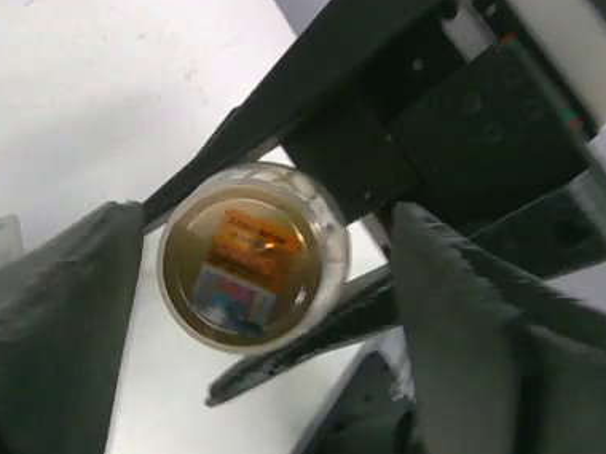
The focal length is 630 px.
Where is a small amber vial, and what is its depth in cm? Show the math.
Pixel: (254, 246)
Endpoints: (173, 311), (334, 203)
Span in pixels = √((334 - 173)² + (311 - 203)²) = 194 px
True span ≈ 4.6 cm
Distance from the camera = focal length × true span / span in pixels = 630 × 4.6 / 194 = 14.9 cm
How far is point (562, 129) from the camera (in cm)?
16.3
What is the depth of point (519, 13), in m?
0.17
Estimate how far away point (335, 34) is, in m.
0.18
